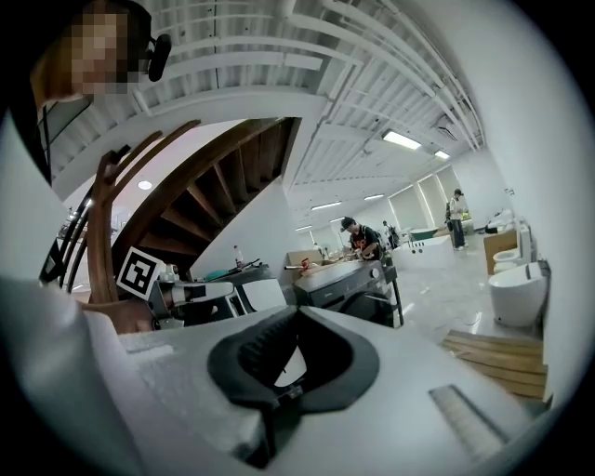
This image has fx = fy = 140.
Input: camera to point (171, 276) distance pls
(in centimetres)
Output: Approximately 19.1 centimetres.
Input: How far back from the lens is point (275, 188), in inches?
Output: The camera is 97.1 inches from point (275, 188).
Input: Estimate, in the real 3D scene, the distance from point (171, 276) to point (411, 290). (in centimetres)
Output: Approximately 334.4 centimetres.
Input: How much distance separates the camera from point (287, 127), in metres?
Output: Its depth is about 1.516 metres.
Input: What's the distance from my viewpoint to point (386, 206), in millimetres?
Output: It's roughly 5169 millimetres from the lens.
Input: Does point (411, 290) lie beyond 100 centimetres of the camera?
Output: yes
